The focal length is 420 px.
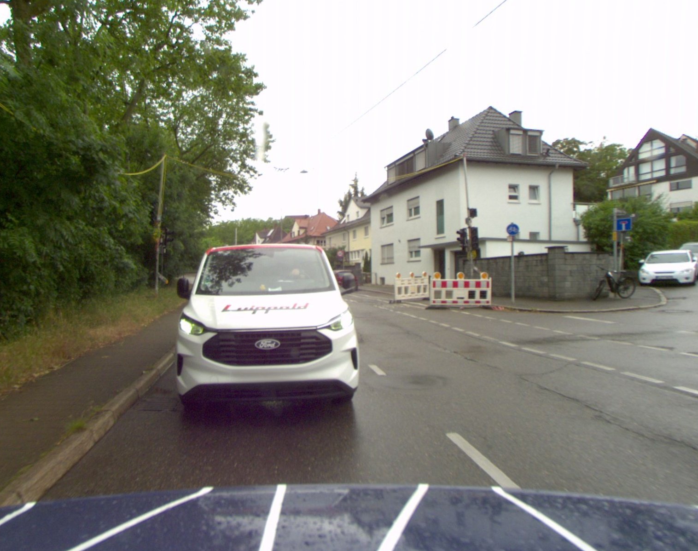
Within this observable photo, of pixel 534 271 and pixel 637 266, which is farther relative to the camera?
pixel 637 266

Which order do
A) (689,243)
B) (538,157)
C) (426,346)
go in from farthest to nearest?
(689,243) > (538,157) > (426,346)

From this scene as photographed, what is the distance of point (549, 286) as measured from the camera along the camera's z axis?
16551 millimetres

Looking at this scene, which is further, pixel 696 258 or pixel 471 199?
pixel 471 199

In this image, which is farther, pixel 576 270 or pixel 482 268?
pixel 482 268

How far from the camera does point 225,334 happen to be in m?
3.90

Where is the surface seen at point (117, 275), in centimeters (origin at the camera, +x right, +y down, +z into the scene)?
(-576, 0, 950)

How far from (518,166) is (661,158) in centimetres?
4285

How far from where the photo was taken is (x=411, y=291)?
63.1 ft

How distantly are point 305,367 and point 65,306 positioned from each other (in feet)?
27.6

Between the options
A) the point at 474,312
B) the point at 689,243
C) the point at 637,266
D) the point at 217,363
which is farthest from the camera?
the point at 689,243

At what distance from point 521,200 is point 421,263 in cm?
707

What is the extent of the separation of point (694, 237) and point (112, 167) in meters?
34.4

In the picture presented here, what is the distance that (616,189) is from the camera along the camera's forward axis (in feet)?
211

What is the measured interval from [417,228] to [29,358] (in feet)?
88.1

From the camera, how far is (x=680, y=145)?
56.7 metres

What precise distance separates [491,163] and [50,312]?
2465 centimetres

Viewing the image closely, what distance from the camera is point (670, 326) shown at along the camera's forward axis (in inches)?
451

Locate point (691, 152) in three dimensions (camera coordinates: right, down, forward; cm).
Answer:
(3870, -1428, 5614)

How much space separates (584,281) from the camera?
16503 millimetres

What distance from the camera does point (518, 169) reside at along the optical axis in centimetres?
2719

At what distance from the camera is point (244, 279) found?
615cm

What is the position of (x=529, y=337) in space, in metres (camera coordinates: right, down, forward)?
(3.84, 1.38, 10.12)
